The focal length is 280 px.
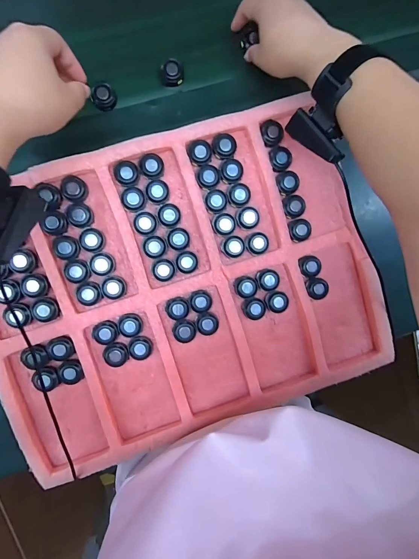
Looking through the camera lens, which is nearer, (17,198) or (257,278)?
(17,198)

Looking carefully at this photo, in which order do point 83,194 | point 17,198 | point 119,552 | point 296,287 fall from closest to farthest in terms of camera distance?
1. point 119,552
2. point 17,198
3. point 83,194
4. point 296,287

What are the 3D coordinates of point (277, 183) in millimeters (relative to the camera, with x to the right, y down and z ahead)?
(87, -123, 363)

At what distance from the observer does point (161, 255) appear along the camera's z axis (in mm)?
357

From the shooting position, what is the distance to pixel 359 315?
15.83 inches

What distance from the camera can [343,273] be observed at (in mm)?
393

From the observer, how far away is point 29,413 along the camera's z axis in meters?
0.355

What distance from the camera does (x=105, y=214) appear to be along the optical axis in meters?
0.349

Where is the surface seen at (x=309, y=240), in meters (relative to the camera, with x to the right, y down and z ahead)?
(0.132, -0.051, 0.376)

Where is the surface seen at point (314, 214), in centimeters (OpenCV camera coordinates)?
(14.1, -8.6, 38.1)

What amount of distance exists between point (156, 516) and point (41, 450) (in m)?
0.208

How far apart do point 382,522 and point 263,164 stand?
355 mm

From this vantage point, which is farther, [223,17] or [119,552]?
[223,17]

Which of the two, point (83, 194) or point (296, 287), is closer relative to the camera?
point (83, 194)

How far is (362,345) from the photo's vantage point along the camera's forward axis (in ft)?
1.332

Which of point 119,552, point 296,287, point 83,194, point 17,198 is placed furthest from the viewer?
point 296,287

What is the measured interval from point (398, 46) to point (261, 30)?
10.72 inches

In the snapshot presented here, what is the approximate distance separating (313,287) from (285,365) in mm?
114

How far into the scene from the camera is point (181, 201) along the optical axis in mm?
360

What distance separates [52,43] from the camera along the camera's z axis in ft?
0.807

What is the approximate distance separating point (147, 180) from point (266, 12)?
21.7cm

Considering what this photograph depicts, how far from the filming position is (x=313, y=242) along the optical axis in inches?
14.89

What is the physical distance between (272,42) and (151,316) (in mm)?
335
